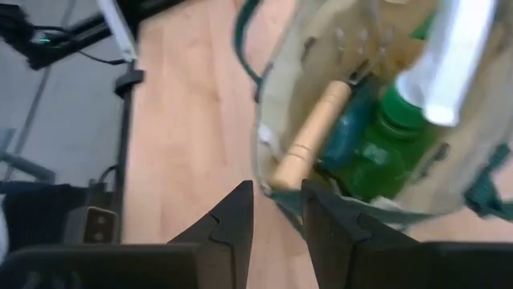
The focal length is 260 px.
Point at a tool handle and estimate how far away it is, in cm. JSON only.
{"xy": [294, 167], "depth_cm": 14.2}
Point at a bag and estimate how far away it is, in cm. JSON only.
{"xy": [454, 185], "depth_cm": 11.5}
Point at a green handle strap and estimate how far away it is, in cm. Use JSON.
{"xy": [241, 23], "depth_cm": 22.1}
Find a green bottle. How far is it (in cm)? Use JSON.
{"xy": [399, 136], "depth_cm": 16.4}
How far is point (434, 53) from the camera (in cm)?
12.9
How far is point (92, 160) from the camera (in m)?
1.57
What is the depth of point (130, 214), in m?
0.32
